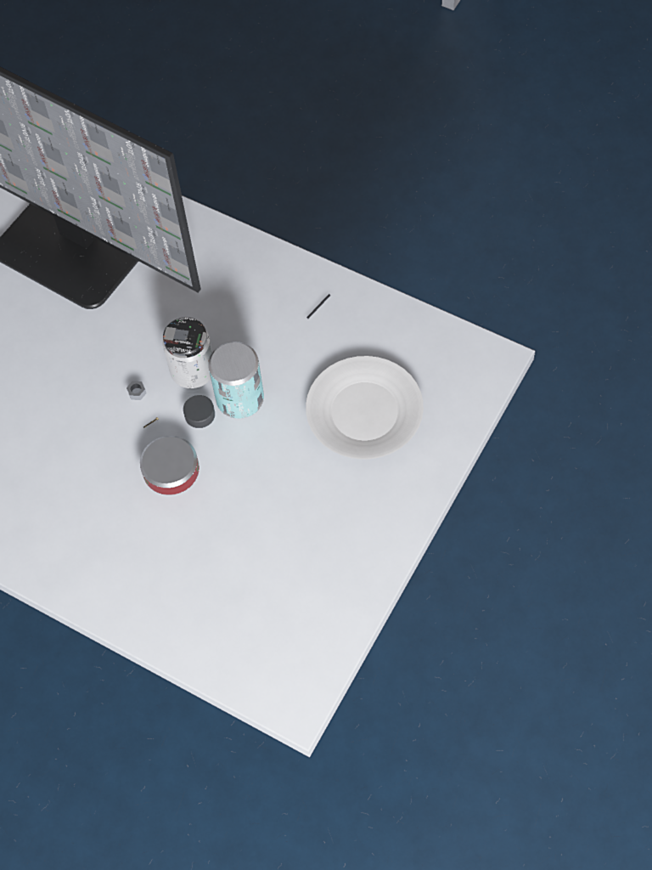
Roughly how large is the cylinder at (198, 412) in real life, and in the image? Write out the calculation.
Real size ≈ 5.2 cm
Opposite edges: (195, 395), (202, 427)
Size in the image = sqrt((202 - 195)^2 + (427 - 395)^2) = 33 px
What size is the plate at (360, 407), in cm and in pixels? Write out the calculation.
Real size ≈ 17.6 cm
Opposite edges: (306, 407), (423, 407)
Size in the image = 423 - 306 = 117 px
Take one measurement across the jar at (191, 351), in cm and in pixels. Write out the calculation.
Real size ≈ 6.9 cm
Opposite edges: (166, 358), (211, 347)
Size in the image = sqrt((211 - 166)^2 + (358 - 347)^2) = 46 px
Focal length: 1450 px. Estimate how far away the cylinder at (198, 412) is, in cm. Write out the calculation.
Distance from the camera = focal length * real size / size in the image = 1450 * 5.2 / 33 = 228.5 cm
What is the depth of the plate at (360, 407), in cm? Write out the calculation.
Distance from the camera = focal length * real size / size in the image = 1450 * 17.6 / 117 = 218.1 cm
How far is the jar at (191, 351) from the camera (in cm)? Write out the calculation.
Distance from the camera = focal length * real size / size in the image = 1450 * 6.9 / 46 = 217.5 cm
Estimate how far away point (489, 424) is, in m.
2.17
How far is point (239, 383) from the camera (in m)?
2.10
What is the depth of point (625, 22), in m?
3.76
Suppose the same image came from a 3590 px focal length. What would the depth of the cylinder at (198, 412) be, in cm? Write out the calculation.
Distance from the camera = focal length * real size / size in the image = 3590 * 5.2 / 33 = 565.7 cm
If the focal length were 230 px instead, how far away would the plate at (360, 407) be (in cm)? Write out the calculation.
Distance from the camera = focal length * real size / size in the image = 230 * 17.6 / 117 = 34.6 cm
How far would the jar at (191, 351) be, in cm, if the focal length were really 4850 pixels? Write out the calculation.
Distance from the camera = focal length * real size / size in the image = 4850 * 6.9 / 46 = 727.5 cm
